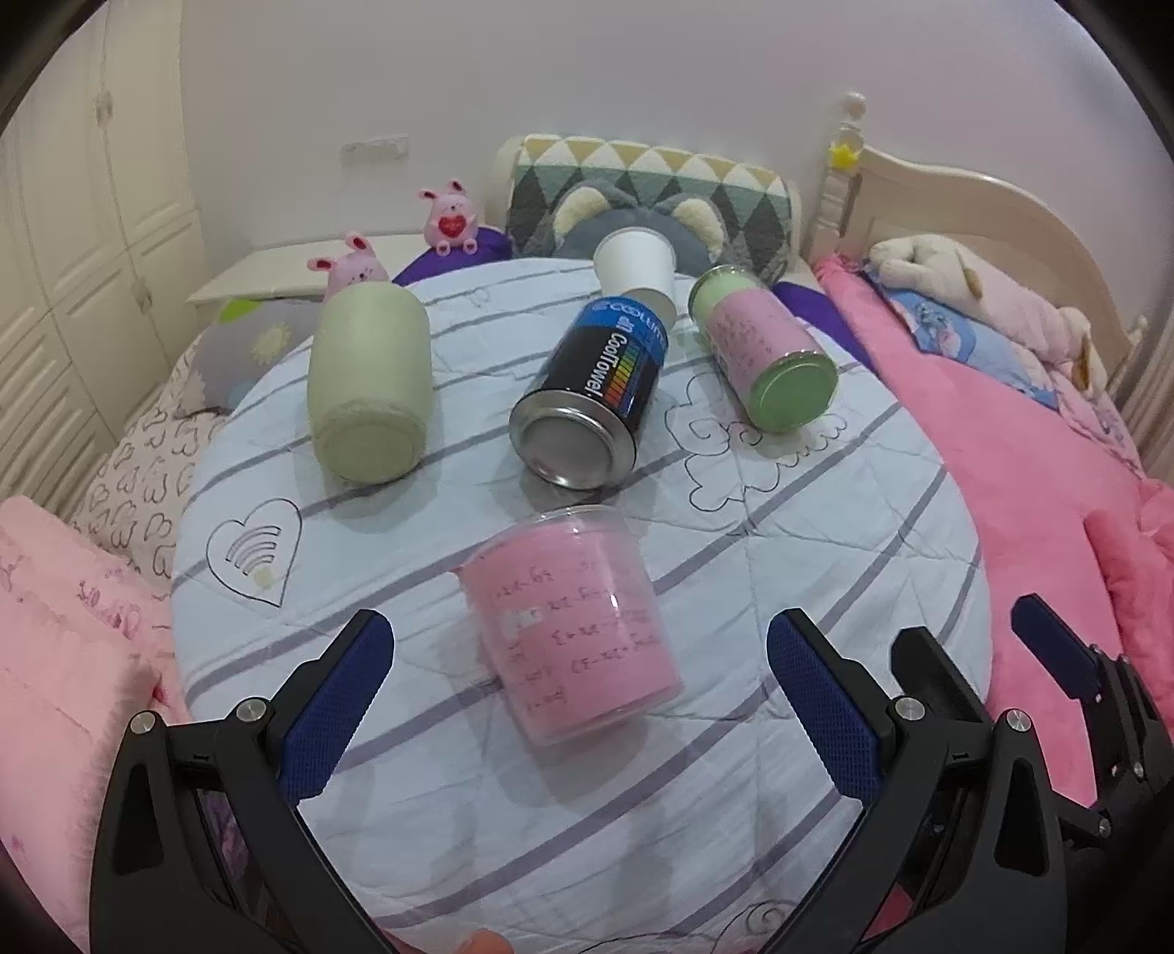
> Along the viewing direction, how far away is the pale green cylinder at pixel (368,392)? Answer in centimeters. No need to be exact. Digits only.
19
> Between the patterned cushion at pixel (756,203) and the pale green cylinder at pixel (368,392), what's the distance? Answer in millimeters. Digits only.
1010
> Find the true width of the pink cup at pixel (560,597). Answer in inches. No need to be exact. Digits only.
2
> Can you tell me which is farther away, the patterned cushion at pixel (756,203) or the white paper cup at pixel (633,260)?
patterned cushion
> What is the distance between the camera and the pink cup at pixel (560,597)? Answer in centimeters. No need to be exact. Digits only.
13
